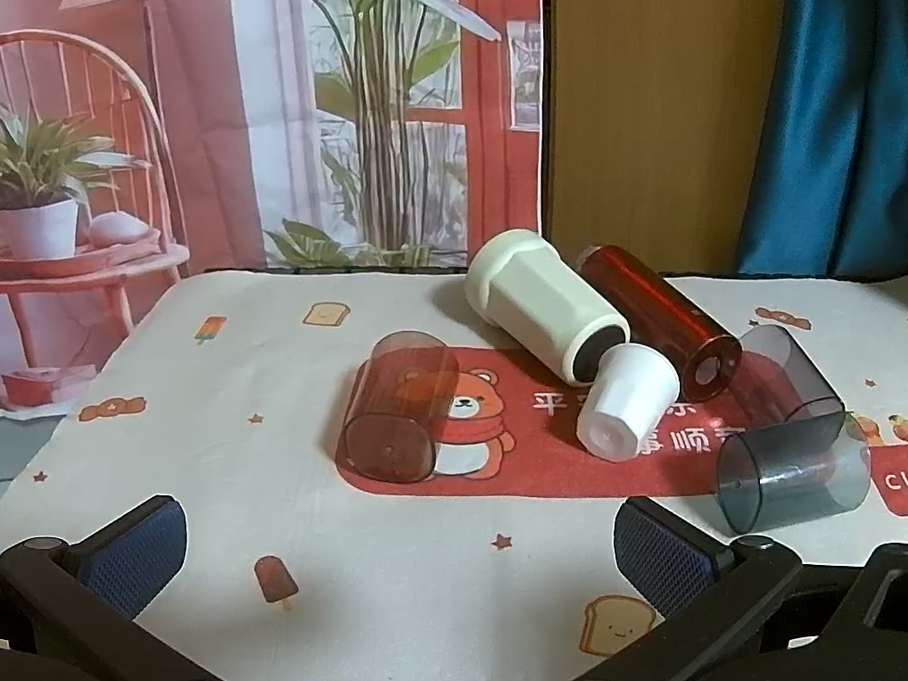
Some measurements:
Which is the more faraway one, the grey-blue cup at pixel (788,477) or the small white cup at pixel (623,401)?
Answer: small white cup
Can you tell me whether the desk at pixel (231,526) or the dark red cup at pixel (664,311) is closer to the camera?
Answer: desk
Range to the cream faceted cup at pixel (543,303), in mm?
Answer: 518
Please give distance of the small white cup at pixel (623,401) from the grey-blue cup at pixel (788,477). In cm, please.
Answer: 12.5
